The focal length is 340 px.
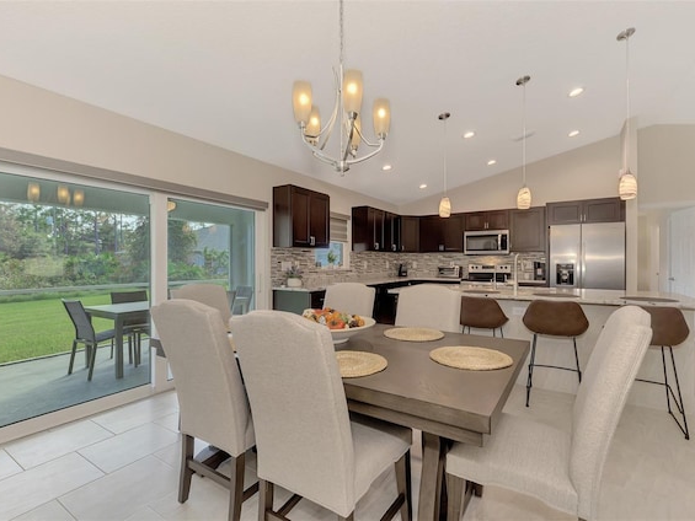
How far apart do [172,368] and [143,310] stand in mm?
1836

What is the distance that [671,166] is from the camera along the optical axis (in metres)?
4.79

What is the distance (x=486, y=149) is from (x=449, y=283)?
2.52m

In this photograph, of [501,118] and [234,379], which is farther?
[501,118]

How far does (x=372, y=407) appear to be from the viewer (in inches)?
52.1

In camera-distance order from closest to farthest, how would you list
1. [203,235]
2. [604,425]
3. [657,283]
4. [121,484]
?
[604,425]
[121,484]
[203,235]
[657,283]

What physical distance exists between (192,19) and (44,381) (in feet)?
9.37

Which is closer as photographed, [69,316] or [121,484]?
[121,484]

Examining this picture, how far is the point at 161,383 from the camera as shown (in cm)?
332

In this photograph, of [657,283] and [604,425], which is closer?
[604,425]

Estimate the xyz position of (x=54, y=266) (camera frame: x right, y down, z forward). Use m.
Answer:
(-2.25, 0.04, 2.72)

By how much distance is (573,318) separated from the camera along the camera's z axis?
2668 mm

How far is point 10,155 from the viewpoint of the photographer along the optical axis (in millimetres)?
2374

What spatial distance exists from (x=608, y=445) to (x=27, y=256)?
358 centimetres

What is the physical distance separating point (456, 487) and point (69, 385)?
305 centimetres

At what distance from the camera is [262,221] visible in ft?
13.9

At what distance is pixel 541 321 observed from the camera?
278cm

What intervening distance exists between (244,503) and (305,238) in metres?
3.00

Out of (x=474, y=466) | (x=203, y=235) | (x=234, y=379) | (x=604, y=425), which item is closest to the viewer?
(x=604, y=425)

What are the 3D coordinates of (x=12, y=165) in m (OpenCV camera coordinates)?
(-2.30, -0.66, 2.43)

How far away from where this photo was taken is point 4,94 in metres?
2.36

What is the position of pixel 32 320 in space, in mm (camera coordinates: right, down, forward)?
(-2364, 449, 2654)

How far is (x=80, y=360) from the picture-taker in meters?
2.91
